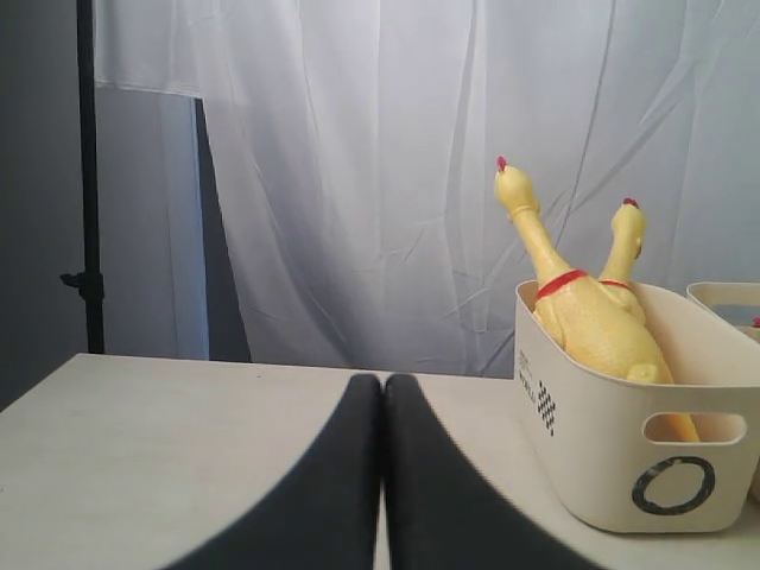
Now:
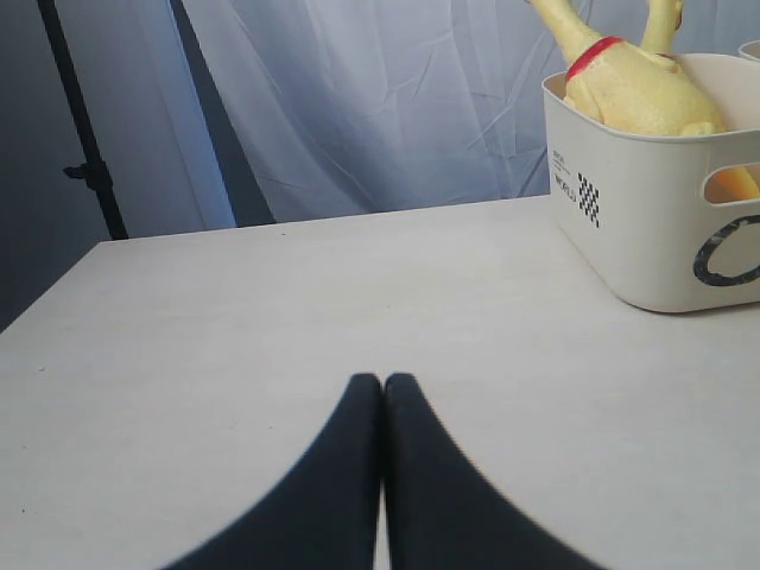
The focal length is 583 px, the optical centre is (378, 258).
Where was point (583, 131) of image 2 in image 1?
[547, 348]
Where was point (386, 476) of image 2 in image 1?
on the gripper
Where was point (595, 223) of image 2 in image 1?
[550, 431]
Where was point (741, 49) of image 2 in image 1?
[689, 289]
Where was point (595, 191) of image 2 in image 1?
[553, 403]
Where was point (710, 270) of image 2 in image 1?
[647, 498]
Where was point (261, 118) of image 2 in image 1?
[258, 253]
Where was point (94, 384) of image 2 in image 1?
[51, 516]
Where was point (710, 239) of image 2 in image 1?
[648, 471]
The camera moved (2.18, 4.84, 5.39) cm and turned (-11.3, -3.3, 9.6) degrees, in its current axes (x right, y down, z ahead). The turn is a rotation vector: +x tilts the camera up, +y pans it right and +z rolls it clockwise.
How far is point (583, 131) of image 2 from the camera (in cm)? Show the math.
Same point in image 1: (547, 348)
Lens distortion: small
Without the rotation = (547, 348) rotated by (11.3, 3.3, -9.6) degrees = (586, 201)
Shift in y = 201 - 131 = 70 px
Pixels from centre = 201 - 258 = -57 px
Depth = (focal length * move down - pixels from centre * move ahead) / shift = (583 * 4.84 - (-57) * 5.39) / 70 = (2821.72 - (-307.23)) / 70 = 3128.95 / 70 = 44.7 cm
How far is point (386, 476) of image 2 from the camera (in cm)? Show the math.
Same point in image 1: it moves with the camera, so can't triangulate
Depth ~ 9.8 cm
